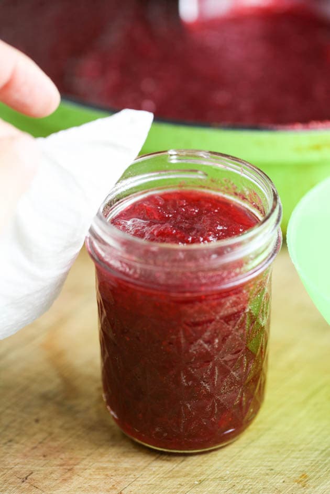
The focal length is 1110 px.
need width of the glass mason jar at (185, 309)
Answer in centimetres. 6.2 centimetres
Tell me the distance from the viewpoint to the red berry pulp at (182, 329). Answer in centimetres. 39.0 centimetres
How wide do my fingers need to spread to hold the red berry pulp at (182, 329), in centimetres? 6.2 centimetres
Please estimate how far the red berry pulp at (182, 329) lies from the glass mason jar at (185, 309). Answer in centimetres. 0.9 centimetres
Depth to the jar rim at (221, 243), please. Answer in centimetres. 37.6 centimetres
